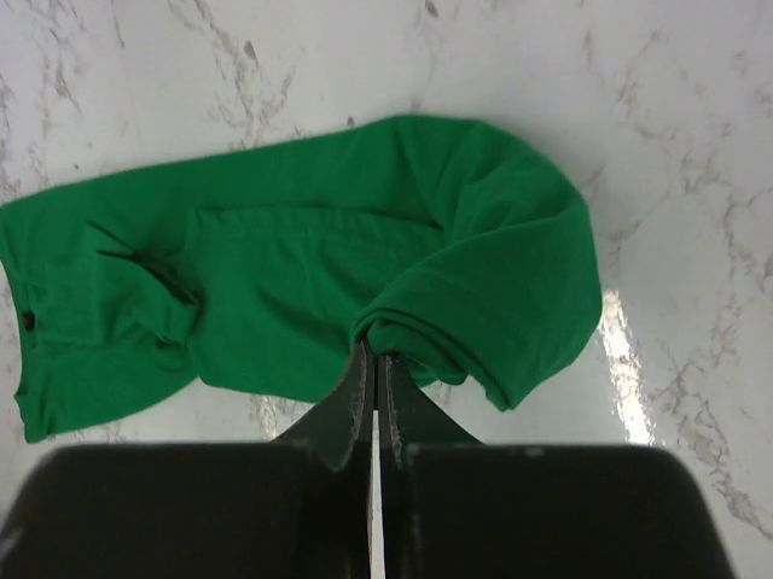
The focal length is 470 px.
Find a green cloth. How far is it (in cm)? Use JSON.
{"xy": [423, 234], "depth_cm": 26.1}
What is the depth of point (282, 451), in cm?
3.4
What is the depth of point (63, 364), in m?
0.388
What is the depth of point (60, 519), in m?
0.031
